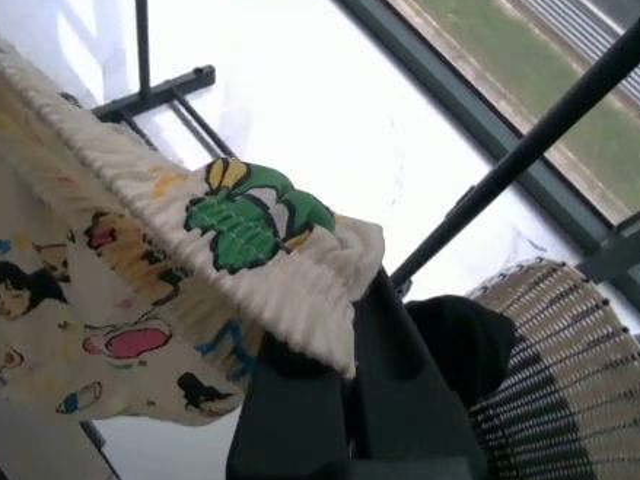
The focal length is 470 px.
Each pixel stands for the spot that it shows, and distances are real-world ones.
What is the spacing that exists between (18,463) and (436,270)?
36.03 inches

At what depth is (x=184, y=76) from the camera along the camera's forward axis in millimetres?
1164

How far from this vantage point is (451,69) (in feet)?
4.539

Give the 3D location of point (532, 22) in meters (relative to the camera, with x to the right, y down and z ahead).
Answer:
(0.513, -0.525, 1.175)

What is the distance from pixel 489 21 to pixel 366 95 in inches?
14.08

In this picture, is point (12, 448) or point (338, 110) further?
point (338, 110)

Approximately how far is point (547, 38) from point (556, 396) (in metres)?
0.874

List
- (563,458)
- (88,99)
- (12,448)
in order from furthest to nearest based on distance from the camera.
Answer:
1. (88,99)
2. (563,458)
3. (12,448)

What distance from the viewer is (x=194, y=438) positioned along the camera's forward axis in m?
0.834

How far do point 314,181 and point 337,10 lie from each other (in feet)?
2.193

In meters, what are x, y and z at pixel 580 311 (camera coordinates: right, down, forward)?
(0.353, 0.097, 0.662)

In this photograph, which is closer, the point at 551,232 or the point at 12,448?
the point at 12,448

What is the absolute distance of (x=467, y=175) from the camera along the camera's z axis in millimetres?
1326

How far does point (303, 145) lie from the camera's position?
1205 mm

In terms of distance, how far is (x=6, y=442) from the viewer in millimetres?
525

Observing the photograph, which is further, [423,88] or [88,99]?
[423,88]

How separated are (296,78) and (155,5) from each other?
438 millimetres

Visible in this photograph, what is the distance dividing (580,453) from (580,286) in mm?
236

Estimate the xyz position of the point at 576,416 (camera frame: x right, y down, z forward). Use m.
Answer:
(0.358, 0.247, 0.679)

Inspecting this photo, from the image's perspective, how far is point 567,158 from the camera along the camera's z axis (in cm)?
127.0

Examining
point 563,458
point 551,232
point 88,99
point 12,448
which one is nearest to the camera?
point 12,448

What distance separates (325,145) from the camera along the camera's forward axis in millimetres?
1228

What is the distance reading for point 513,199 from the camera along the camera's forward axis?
4.385 feet
